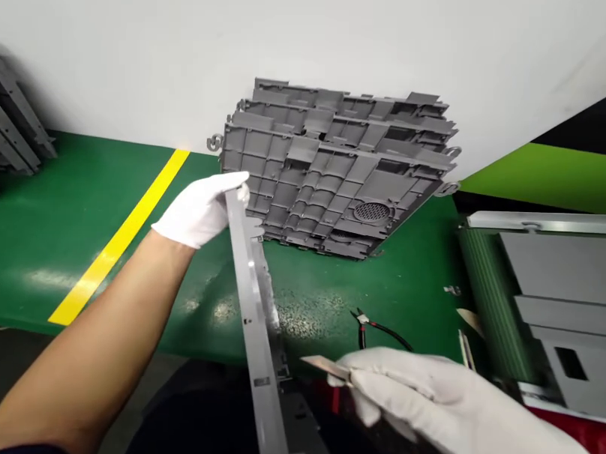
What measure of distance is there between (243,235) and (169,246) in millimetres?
96

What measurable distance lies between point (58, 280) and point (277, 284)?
0.522 metres

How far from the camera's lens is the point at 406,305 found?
2.188 feet

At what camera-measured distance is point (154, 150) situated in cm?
71.8

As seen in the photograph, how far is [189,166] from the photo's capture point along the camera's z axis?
705 mm

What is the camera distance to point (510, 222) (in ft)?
2.164

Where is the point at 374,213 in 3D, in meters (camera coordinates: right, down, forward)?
(0.145, -0.040, 0.534)

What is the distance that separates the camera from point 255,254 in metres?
0.391

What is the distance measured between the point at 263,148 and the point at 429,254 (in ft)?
2.079

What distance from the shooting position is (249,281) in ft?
0.684

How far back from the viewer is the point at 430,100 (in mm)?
510

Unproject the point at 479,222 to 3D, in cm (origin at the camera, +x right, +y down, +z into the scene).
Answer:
(43.9, -1.9, 69.2)

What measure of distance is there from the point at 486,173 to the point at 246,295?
1.232 meters

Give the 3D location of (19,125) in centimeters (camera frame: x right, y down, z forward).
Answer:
(-73.8, -35.3, 48.7)

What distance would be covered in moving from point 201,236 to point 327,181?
270mm

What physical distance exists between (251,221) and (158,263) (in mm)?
118

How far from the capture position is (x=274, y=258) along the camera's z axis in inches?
24.33

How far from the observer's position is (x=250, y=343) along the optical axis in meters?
0.185
